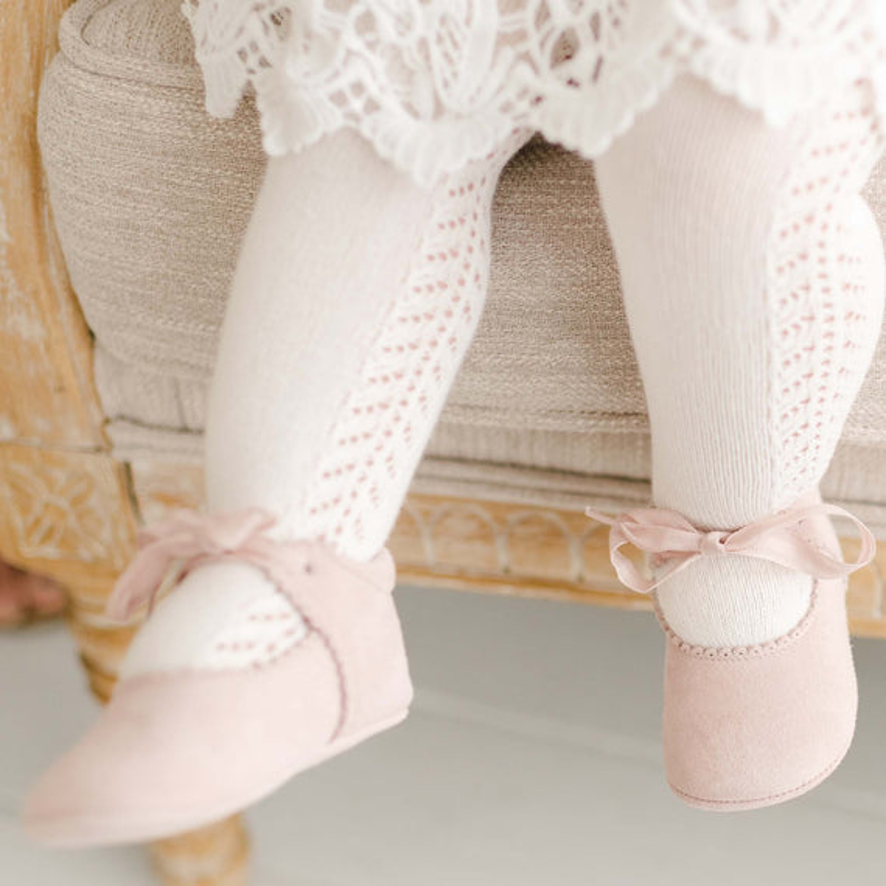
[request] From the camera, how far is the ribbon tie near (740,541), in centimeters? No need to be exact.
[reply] ~53 centimeters
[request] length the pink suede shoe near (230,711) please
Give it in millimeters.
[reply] ~121 millimeters
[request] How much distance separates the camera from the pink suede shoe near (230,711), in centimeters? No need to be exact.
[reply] ~48 centimeters
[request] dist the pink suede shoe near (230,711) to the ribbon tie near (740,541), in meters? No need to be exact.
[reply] ~0.16 meters
